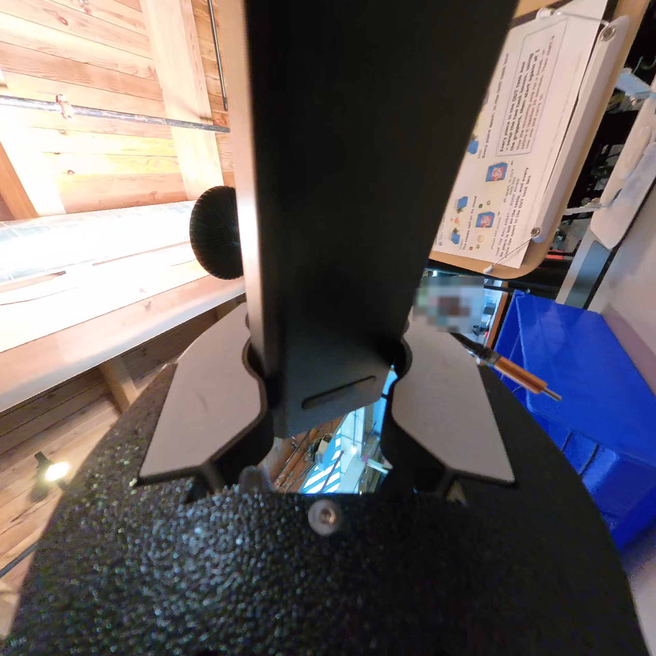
Find the distance between point x=7, y=528 and point x=149, y=300. In millimetres, please. Answer in JSON. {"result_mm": 1978}
what is distance of point x=360, y=341 to the camera
In millimetres, please. Answer in JSON. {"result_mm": 84}
Tell me how far into the scene point x=149, y=300 sits, measured from the camera. In millimetres, please. Answer in JSON. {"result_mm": 2039}
Is the gap between the camera and point x=79, y=131 smaller than 1000 millimeters? Answer in JSON. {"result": false}
